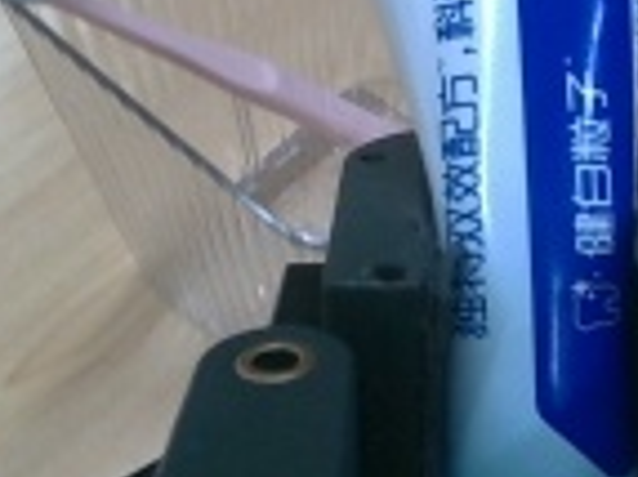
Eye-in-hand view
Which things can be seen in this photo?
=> A blue and white tube, a clear ribbed container, a pink stick-like item, a dark gripper and a wood-grain surface.
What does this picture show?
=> A dark gripper is next to a blue and white tube with Chinese writing, with a clear ribbed container holding a pink stick-like item on a wood-grain surface behind it.
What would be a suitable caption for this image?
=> A robot gripper beside a printed tube and a clear cup on a wooden surface.
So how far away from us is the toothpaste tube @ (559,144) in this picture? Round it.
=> 9 centimeters or so.
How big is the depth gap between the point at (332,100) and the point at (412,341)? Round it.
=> Around 16 centimeters deeper.
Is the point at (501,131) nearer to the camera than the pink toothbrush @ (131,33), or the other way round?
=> The point at (501,131), I think.
